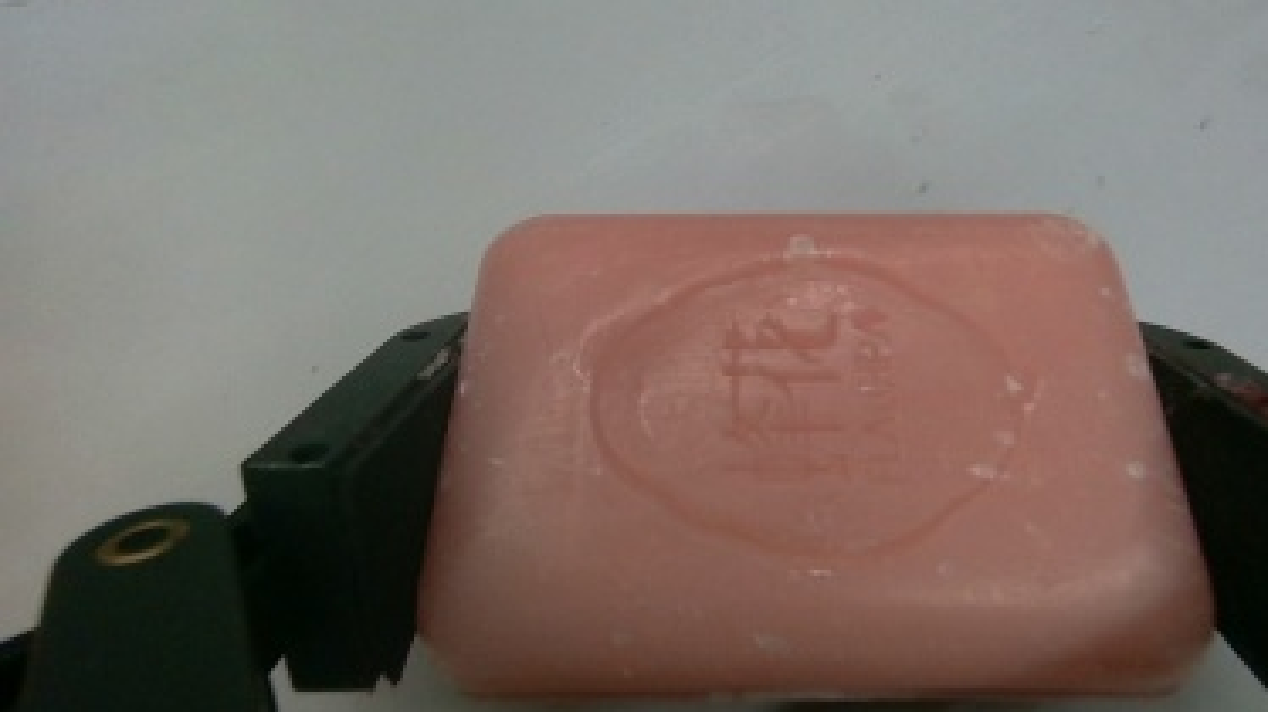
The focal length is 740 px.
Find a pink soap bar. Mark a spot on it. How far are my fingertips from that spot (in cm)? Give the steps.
Where the fingertips would meet: pixel (781, 361), depth ≈ 11.4 cm
Pink soap bar: pixel (811, 483), depth ≈ 6.8 cm
Forward = object depth - fingertip depth = 6.8 - 11.4 = -4.6 cm
Right of the fingertips ≈ -0.1 cm
Down from the fingertips ≈ 0.8 cm
Distance = √(forward² + right² + down²) = √((-4.6)² + (-0.1)² + 0.8²) = 4.7 cm
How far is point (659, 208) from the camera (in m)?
0.12
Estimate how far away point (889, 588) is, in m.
0.06
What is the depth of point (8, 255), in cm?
11.7
